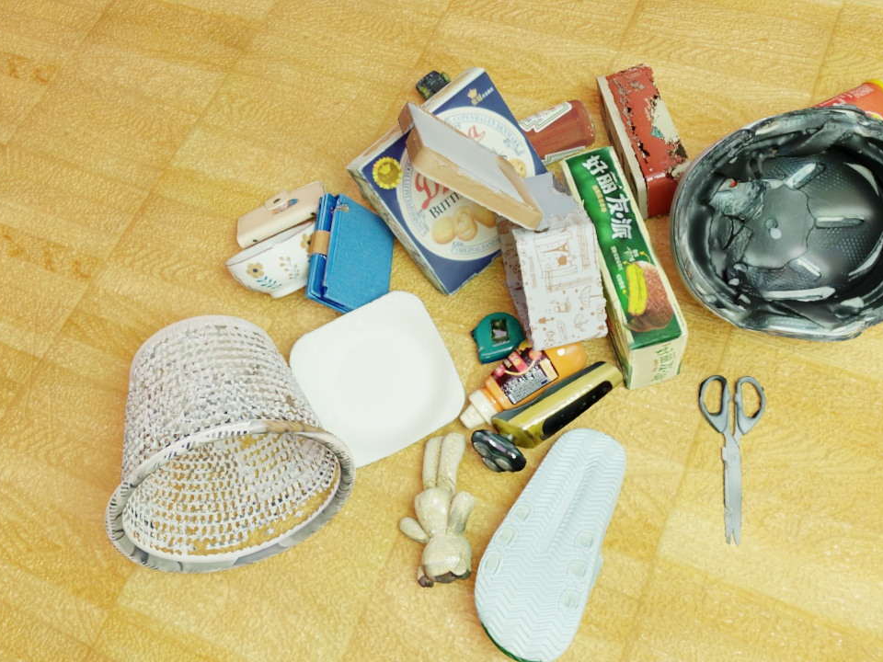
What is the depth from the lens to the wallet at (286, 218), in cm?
102.5
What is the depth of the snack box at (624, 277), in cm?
90.1
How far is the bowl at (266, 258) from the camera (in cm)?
97.7
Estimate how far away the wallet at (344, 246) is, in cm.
96.2
